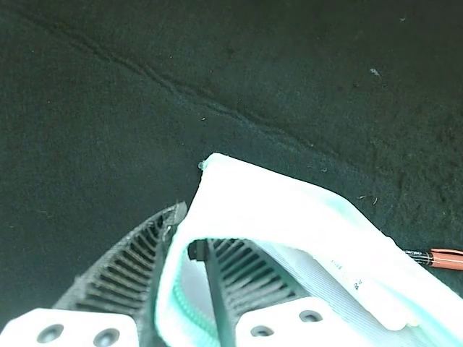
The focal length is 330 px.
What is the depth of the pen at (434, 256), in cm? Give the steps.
Actual span ≈ 1.3 cm
Edge pixels: (433, 266), (435, 249)
Span in pixels = √((435 - 433)² + (266 - 249)²) = 17 px
Distance from the camera = focal length × actual span / span in pixels = 330 × 1.3 / 17 = 25.2 cm
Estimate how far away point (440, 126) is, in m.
0.25
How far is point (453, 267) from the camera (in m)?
0.24
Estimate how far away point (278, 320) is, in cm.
7.8
